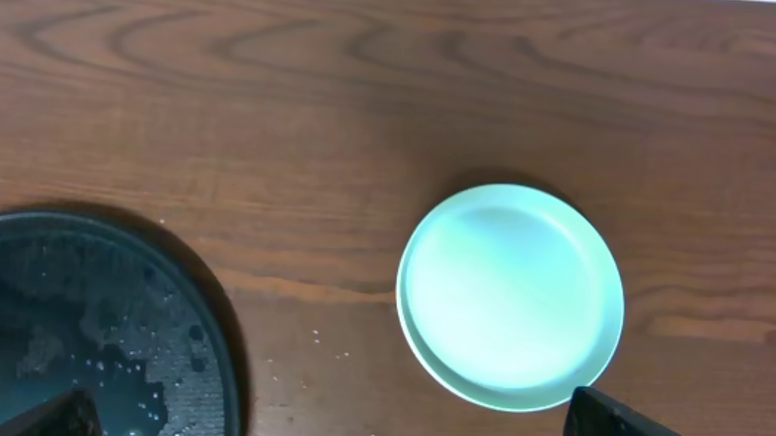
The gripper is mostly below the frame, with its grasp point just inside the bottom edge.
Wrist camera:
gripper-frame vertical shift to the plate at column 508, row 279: down: 11.8 centimeters
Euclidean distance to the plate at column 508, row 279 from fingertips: 35.4 centimeters
